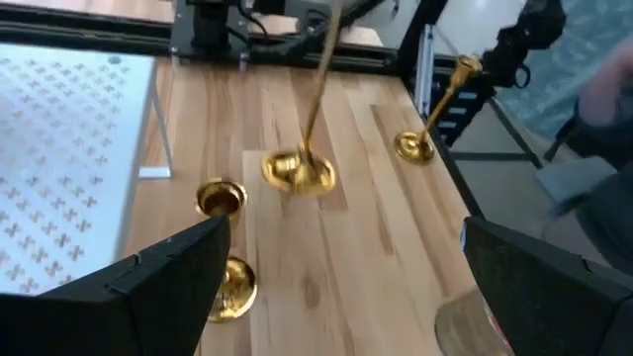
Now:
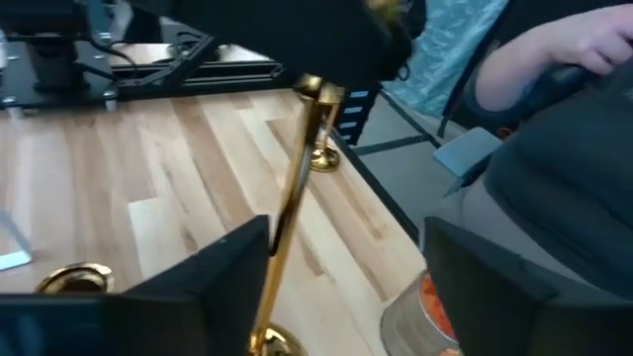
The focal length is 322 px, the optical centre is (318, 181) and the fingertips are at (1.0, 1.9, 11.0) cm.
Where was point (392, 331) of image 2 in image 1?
[447, 323]
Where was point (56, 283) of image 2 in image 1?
[211, 189]
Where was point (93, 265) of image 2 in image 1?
[235, 183]
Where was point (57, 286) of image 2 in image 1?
[211, 191]
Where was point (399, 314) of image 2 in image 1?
[457, 311]
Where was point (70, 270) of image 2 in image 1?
[221, 182]
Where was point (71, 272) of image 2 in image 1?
[221, 184]
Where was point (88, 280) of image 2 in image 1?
[231, 193]
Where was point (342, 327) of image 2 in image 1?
[400, 305]
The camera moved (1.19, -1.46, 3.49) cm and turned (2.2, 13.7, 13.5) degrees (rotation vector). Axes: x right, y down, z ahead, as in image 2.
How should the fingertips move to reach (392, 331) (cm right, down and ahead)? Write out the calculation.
Match in image 1: (447, 323)
Lens distortion: small
Corrected for the turn = (447, 323) rotated by (-2.2, -13.7, -13.5) degrees = (394, 303)
Parallax in y = 303 - 331 = -28 px
Pixels from centre = 303 - 181 = 122 px
Depth = (focal length * move down - pixels from centre * move ahead) / parallax = (322 * (-1.46) - 122 * 3.49) / (-28) = (-470.12 - 425.78) / (-28) = -895.9 / (-28) = 32.0 cm
Right of the camera ~ 7.4 cm
Down from the camera ~ 15.1 cm
From the fingertips = (right, down, depth) - fingertips = (7.4, 15.1, 32.0) - (1.0, 1.9, 11.0) = (6.4, 13.2, 21.0) cm
Would closing now pinch that exact spot? no
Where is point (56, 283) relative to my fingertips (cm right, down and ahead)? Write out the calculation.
Match in image 1: (211, 189)
Lens distortion: small
Corrected for the turn = (211, 189) rotated by (-2.2, -13.7, -13.5) degrees = (124, 241)
Parallax in x = 124 - 56 = 68 px
Pixels from centre = 124 - 318 = -194 px
Depth = (focal length * move right - pixels from centre * move ahead) / parallax = (322 * 1.19 - (-194) * 3.49) / 68 = (383.18 - (-677.06)) / 68 = 1060.24 / 68 = 15.6 cm
Right of the camera ~ -12.9 cm
Down from the camera ~ 5.0 cm
From the fingertips = (right, down, depth) - fingertips = (-12.9, 5.0, 15.6) - (1.0, 1.9, 11.0) = (-13.9, 3.1, 4.6) cm
Would closing now pinch that exact spot? no
